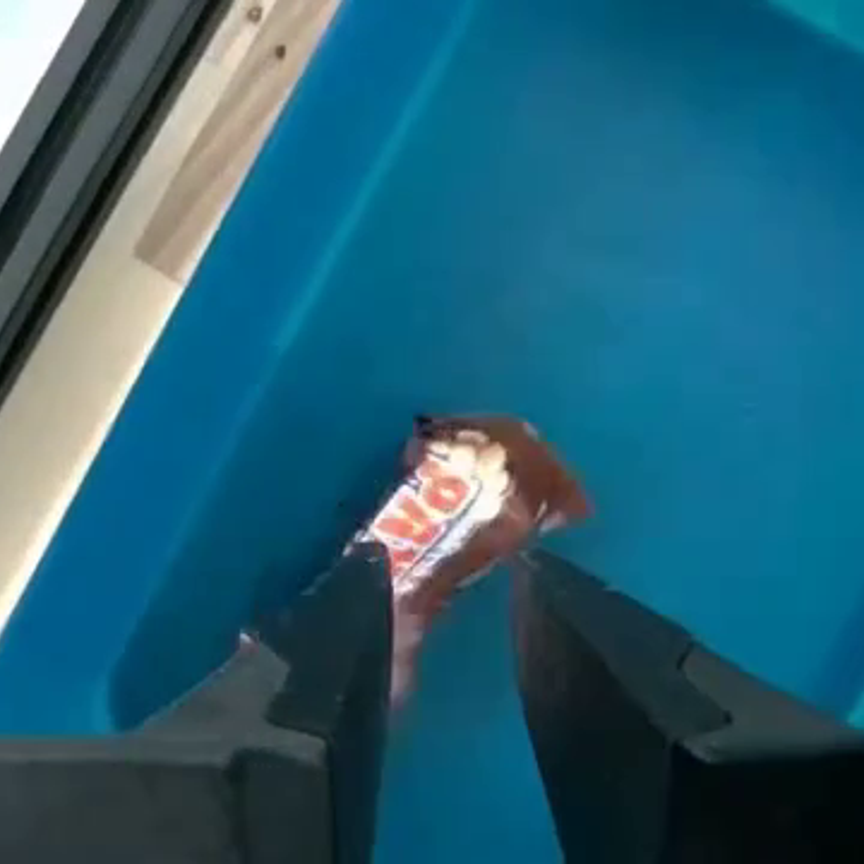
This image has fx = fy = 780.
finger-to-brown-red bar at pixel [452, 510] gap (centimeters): 5.3
